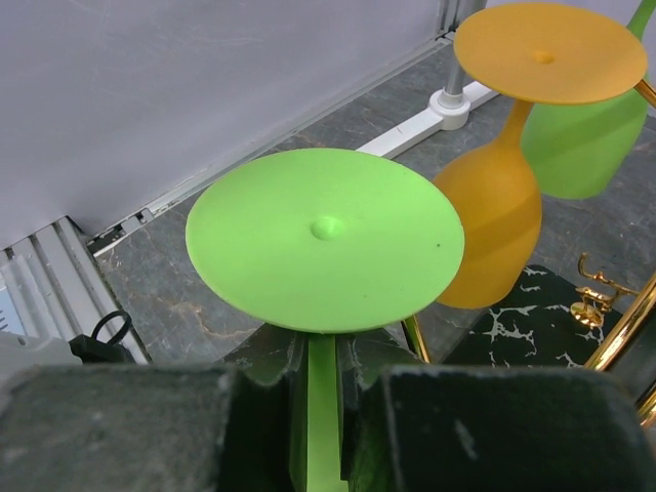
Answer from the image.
How much more distant from the viewpoint is the spot at 639,243 than the spot at 48,350, in centimeters? Tell me briefly. 22.2 cm behind.
How far from the camera would you say the spot at 236,63 is, in centimeters? Tell me briefly. Somewhere near 53.6 cm.
How far from the spot at 236,63 is the spot at 38,119, in centimeters? Tell me briefly. Around 24.4 cm, point to point.
So how far away from us is the spot at 37,37 in this picture, in centimeters? Answer in a sentence. The depth is 38.2 cm.
What depth would a depth sensor at the camera report for the spot at 483,125, in centimeters? Tell me briefly. Close to 56.4 cm.
Depth reading at the spot at 38,119, in centimeters? Tell me briefly. 42.6 cm.
Estimate the camera's range to the spot at 227,230. [centimeters] Tell me briefly. Approximately 10.6 cm.
